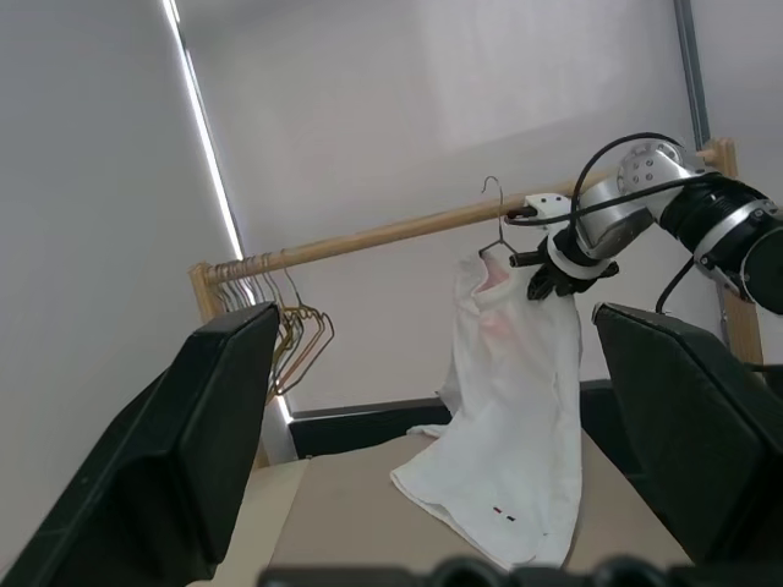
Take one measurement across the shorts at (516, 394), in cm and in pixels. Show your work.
Real span ≈ 28.4 cm
Edge pixels: (470, 540), (547, 299)
Span in the image = √((547 - 470)² + (540 - 299)²) = 253 px
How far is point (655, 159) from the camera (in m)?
0.398
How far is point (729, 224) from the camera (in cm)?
35.0
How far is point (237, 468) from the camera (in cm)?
7.9
